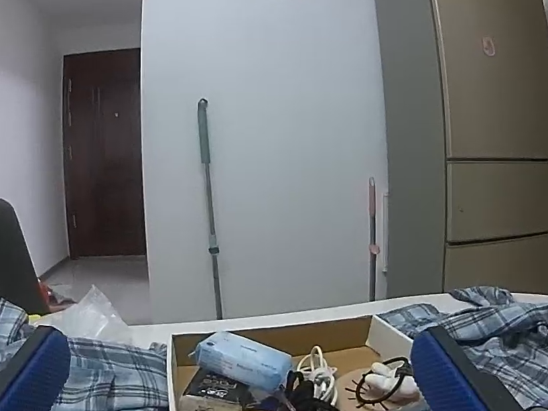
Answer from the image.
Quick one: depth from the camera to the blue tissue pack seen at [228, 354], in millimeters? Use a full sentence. The camera sees the blue tissue pack seen at [228, 354] at a depth of 330 mm.
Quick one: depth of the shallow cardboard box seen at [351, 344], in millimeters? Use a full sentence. The camera sees the shallow cardboard box seen at [351, 344] at a depth of 459 mm.
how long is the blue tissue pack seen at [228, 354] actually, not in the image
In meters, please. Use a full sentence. Taking its longest dimension, the blue tissue pack seen at [228, 354] measures about 0.079 m.
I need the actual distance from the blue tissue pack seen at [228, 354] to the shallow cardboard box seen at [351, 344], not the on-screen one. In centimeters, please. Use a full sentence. In the real scene, the blue tissue pack seen at [228, 354] and the shallow cardboard box seen at [351, 344] are separated by 19.5 cm, point to point.
